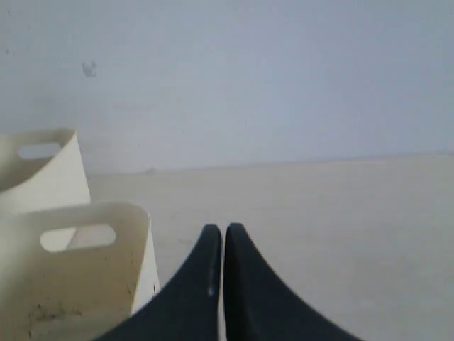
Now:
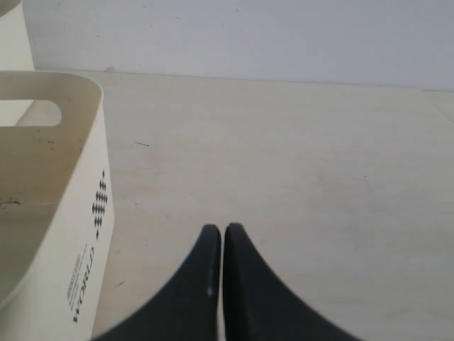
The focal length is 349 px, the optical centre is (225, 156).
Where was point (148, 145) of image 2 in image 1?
[190, 242]
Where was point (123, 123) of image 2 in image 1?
[165, 222]
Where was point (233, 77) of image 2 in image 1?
[261, 162]
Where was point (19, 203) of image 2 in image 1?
[81, 313]
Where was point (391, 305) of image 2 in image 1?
out of view
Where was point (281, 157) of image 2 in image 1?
[316, 240]
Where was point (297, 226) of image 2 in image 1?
[340, 315]
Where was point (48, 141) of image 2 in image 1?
[105, 258]
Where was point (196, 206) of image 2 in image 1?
hidden
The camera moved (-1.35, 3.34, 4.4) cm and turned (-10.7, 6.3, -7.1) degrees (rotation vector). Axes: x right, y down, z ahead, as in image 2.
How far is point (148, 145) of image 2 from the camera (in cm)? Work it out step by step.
In image 1: (190, 242)
Lens distortion: small
Without the rotation = (190, 242) rotated by (10.7, -6.3, 7.1) degrees = (146, 169)
Shift in y = 169 - 145 = 24 px
Pixels from centre = 169 - 156 = 13 px
Depth = (focal length * move down - pixels from centre * move ahead) / shift = (349 * 3.34 - 13 * 4.4) / 24 = (1165.66 - 57.2) / 24 = 1108.46 / 24 = 46.2 cm
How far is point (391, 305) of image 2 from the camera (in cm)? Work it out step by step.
In image 1: out of view, so can't triangulate
Estimated depth ≈ 29.4 cm
